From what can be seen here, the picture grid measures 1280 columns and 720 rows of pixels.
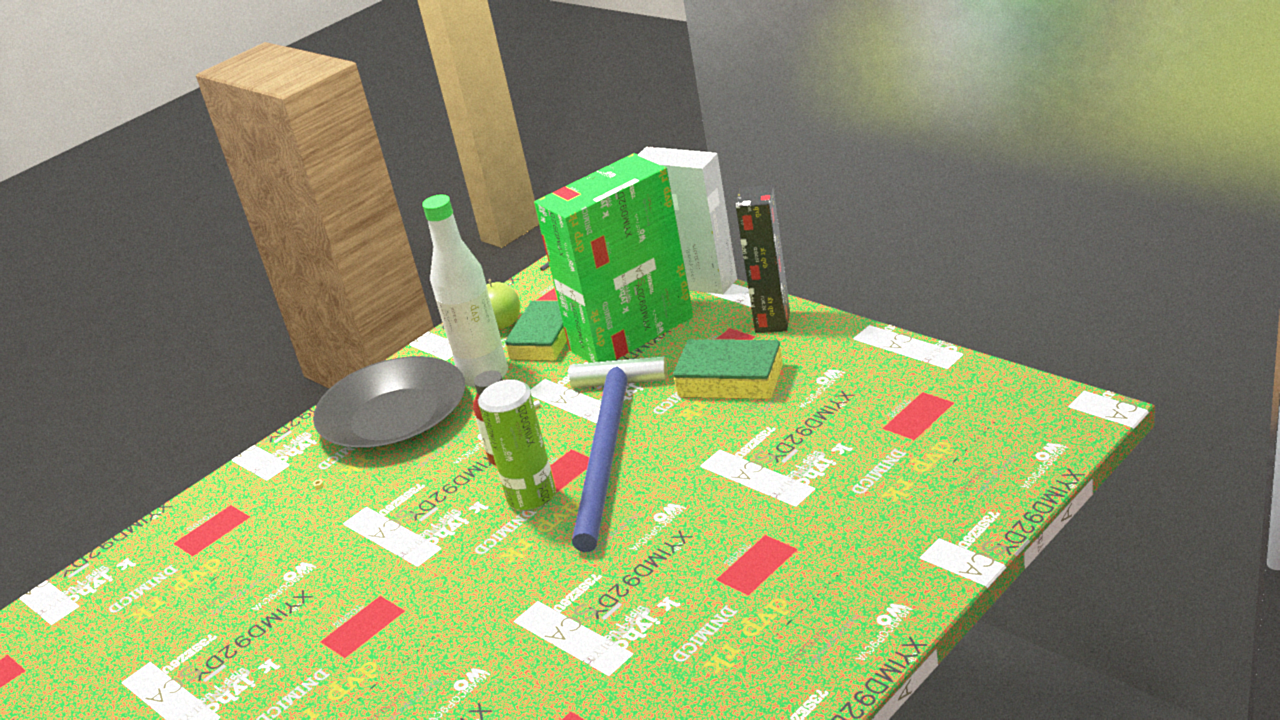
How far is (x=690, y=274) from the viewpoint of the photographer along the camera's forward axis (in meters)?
1.798

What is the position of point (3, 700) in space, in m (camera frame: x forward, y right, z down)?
(1.395, -0.611, 0.327)

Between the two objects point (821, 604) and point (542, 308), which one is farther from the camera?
point (542, 308)

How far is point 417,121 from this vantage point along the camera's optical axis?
4402 millimetres

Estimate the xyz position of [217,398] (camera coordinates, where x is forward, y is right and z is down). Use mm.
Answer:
(3250, -945, 86)

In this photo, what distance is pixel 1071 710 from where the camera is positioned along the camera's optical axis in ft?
6.910

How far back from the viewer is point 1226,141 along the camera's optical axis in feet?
5.173

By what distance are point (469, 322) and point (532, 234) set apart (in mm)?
2005

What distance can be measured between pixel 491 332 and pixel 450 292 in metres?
0.076

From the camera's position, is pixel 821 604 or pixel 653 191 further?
pixel 653 191

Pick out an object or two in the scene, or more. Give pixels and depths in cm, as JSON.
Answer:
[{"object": "can", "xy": [517, 445], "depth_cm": 144.9}]

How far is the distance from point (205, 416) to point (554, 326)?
169.0 cm

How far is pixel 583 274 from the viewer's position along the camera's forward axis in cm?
163.3

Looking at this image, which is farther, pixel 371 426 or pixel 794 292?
pixel 794 292

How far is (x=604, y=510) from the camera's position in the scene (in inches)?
58.20

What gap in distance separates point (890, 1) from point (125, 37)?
3.627m

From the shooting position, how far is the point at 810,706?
1213 millimetres

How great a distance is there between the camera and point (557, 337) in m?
1.736
